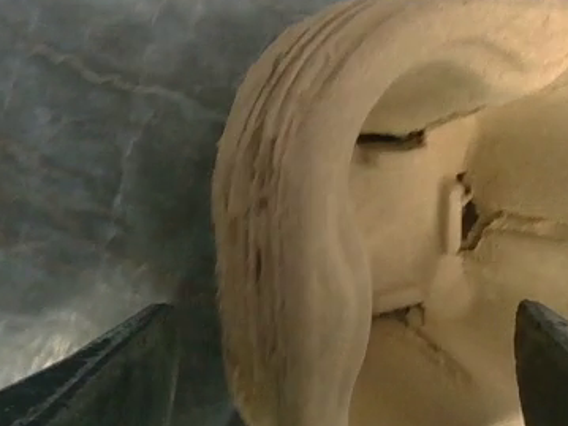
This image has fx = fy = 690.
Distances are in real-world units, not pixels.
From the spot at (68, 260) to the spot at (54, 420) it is 7.7 cm.
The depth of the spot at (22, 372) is 16.2 cm.
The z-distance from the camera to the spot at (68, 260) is 16.2 cm.
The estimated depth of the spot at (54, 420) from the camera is 9.0 cm.
